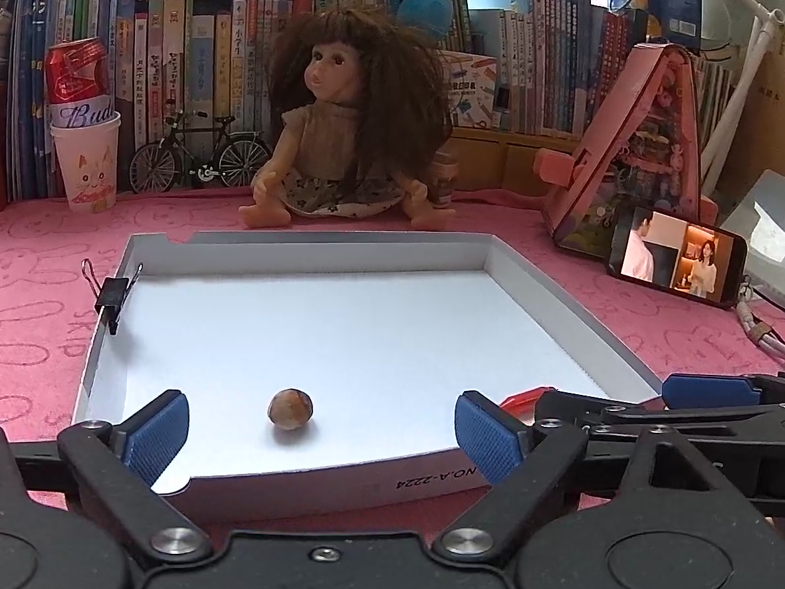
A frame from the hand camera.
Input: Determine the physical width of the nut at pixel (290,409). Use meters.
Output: ~0.021 meters
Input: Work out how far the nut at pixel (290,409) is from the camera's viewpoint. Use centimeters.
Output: ~22.5 centimeters
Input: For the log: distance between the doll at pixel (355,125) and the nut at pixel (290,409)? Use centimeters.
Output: ~33.8 centimeters
